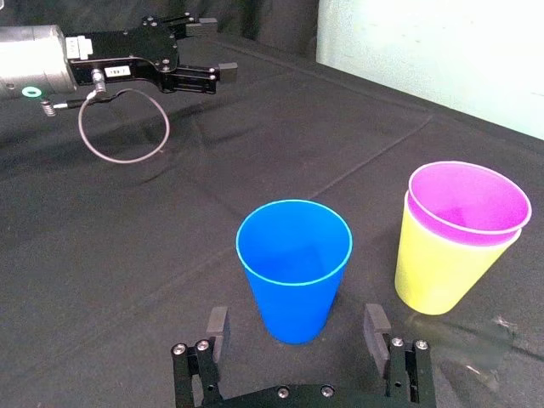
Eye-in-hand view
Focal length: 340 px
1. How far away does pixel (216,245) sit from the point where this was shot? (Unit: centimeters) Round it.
29 cm
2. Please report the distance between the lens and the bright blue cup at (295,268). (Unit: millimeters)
243 mm
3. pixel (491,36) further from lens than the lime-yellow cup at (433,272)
Yep
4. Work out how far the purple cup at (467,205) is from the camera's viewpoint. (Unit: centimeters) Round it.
22 cm
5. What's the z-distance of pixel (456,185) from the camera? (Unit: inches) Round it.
9 in
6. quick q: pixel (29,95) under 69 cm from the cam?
Yep
